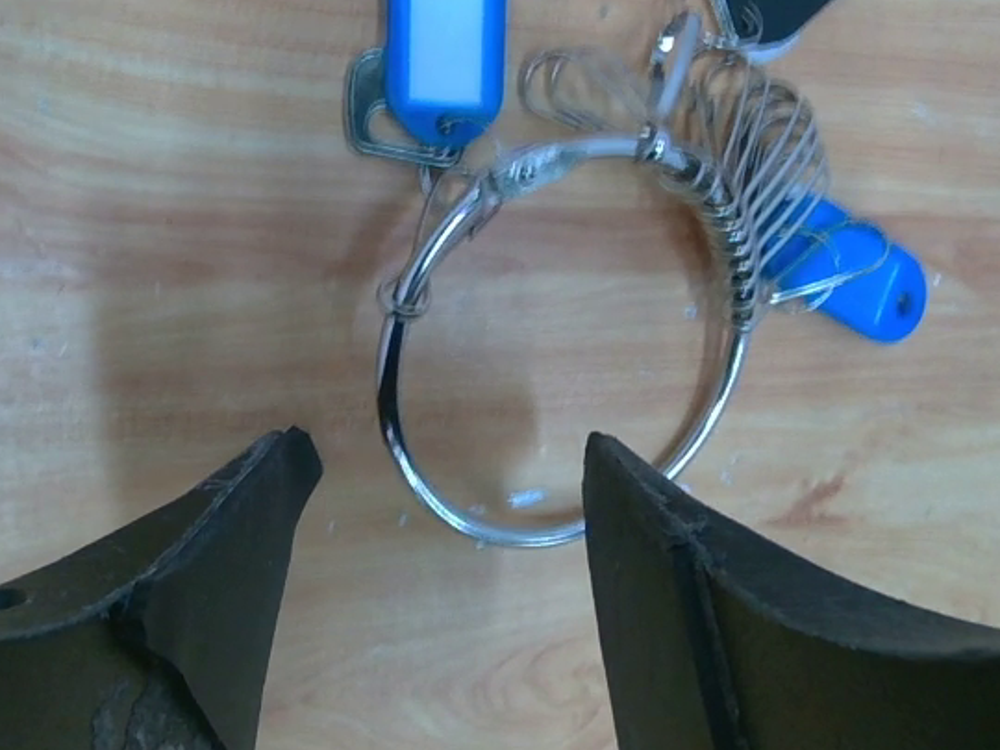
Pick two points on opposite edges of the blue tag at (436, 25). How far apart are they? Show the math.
Real size ≈ 2.2 cm
Edges: (386, 24), (507, 28)
Size in pixels = √((507 - 386)² + (28 - 24)²) = 121 px
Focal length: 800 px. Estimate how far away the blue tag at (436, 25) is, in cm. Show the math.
Depth = focal length × real size / size in pixels = 800 × 2.2 / 121 = 14.5 cm
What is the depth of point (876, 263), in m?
0.178
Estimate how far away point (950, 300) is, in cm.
19.6
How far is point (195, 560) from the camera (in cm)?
8.7
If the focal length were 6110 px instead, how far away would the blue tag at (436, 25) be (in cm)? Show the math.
Depth = focal length × real size / size in pixels = 6110 × 2.2 / 121 = 111.1 cm
